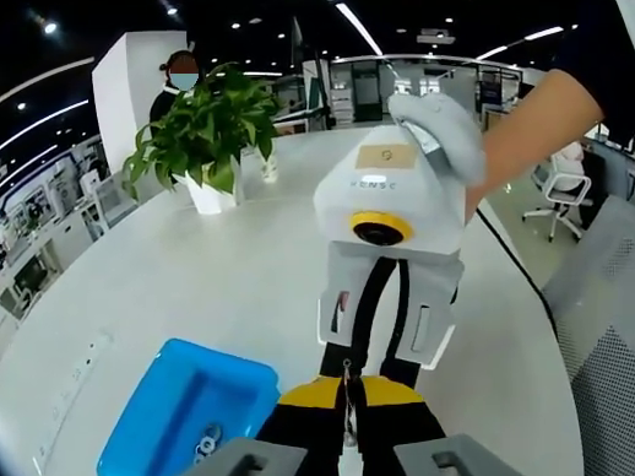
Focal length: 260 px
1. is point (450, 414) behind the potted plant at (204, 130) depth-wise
no
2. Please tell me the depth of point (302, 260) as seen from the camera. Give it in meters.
0.369 m
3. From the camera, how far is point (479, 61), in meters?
3.835 m
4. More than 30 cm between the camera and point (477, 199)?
no
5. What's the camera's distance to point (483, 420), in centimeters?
13.3 cm
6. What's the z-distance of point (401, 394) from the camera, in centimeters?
8.0 cm
